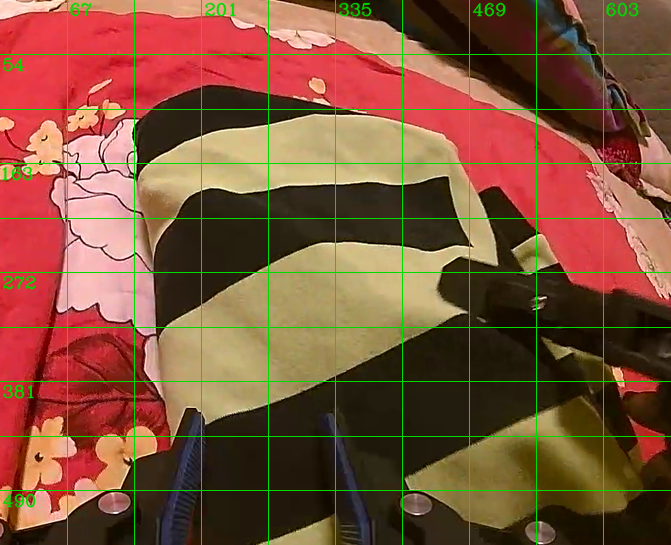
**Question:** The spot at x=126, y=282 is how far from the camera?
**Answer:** 174 millimeters

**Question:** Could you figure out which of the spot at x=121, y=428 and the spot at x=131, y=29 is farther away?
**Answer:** the spot at x=131, y=29

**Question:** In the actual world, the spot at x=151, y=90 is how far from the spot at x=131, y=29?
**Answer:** 113 millimeters

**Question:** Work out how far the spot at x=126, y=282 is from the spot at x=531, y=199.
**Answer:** 377 millimeters

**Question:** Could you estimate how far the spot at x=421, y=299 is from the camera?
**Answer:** 143 millimeters

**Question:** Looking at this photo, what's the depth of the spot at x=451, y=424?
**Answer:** 125 millimeters

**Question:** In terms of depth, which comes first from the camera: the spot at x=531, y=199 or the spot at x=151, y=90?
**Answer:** the spot at x=151, y=90

